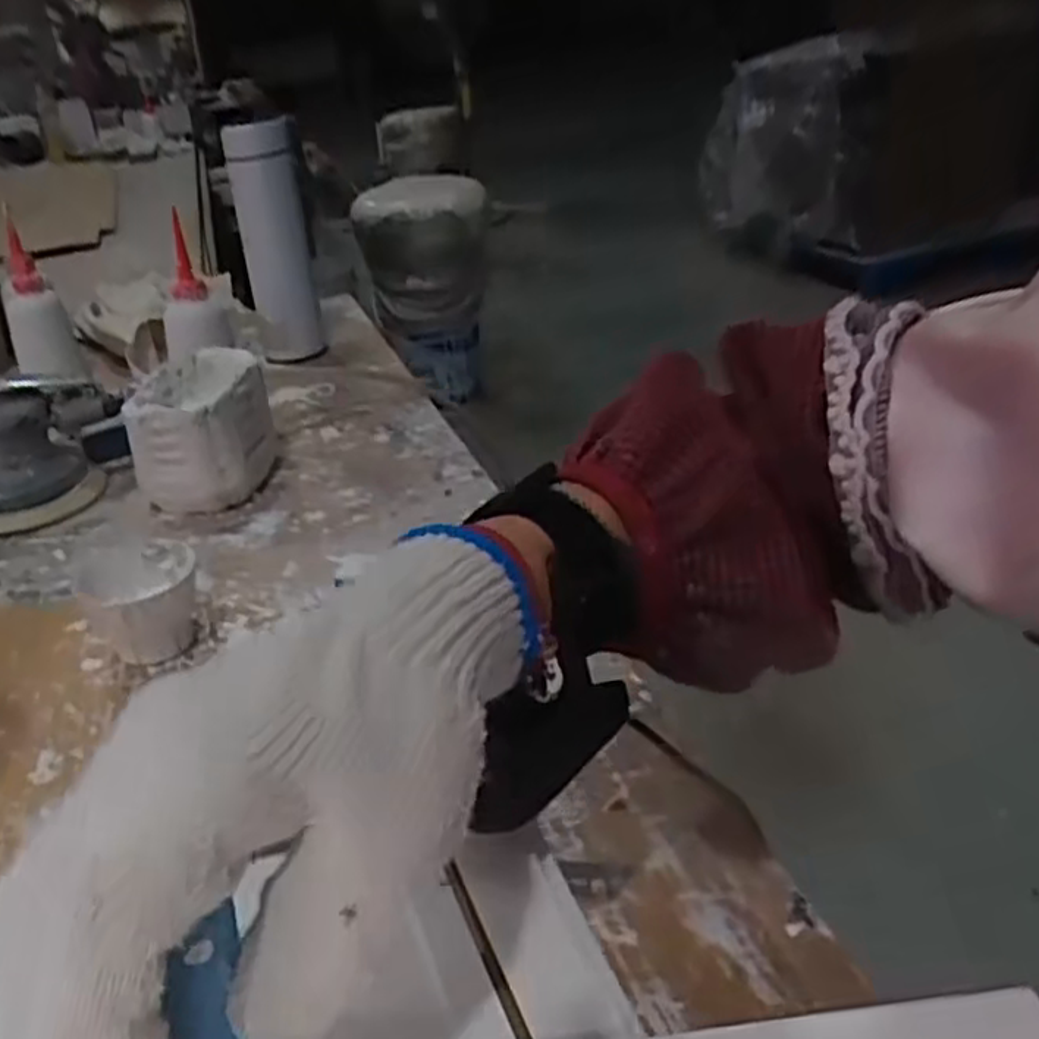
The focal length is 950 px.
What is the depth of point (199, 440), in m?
0.642
